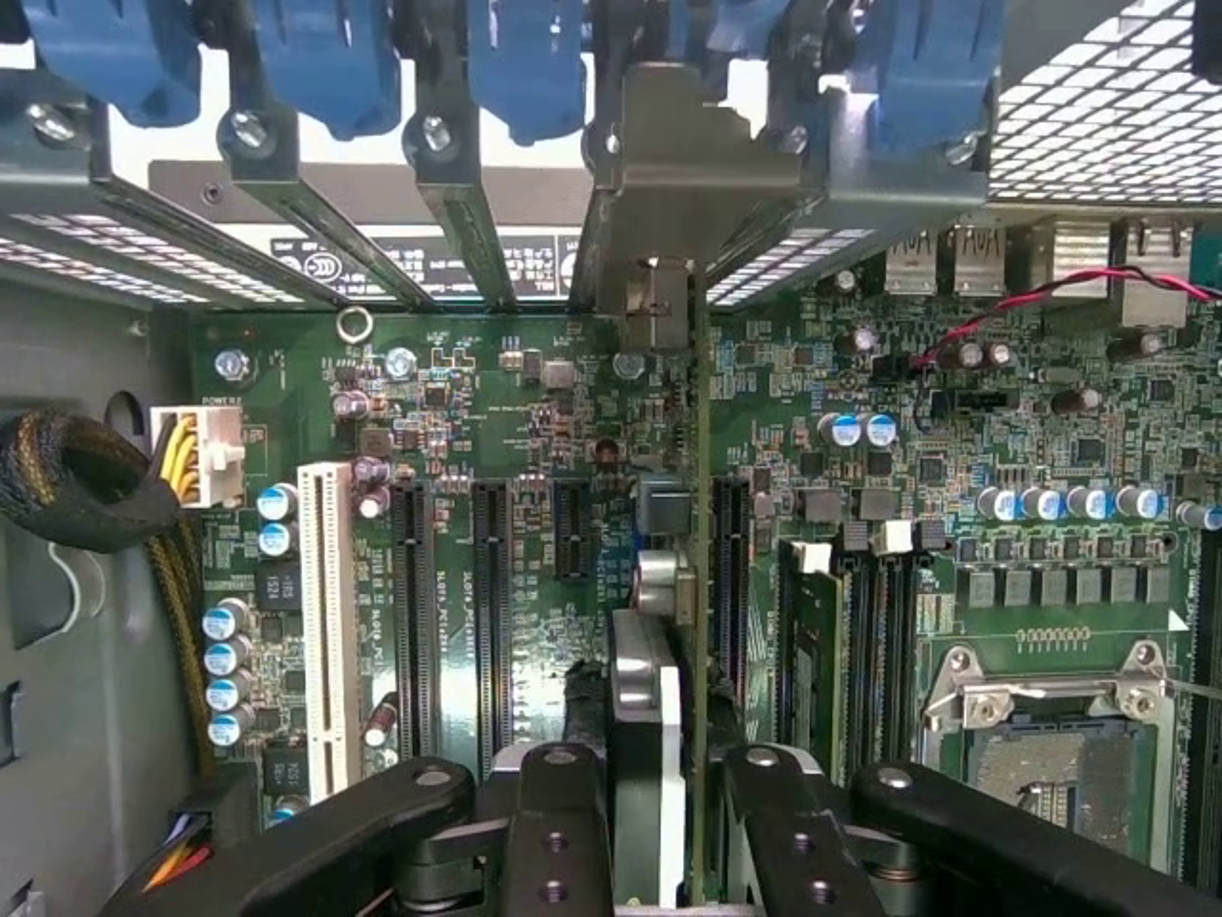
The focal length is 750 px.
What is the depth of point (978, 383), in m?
0.20
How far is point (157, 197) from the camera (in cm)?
9.3
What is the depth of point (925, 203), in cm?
9.0
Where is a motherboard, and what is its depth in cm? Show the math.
Position in the image: (961, 549)
Endpoints: (205, 531), (1202, 588)
Size in the image = sqrt((1202 - 205)^2 + (588 - 531)^2) = 999 px
True size ≈ 27.5 cm
Distance from the camera = focal length * true size / size in the image = 750 * 27.5 / 999 = 20.6 cm
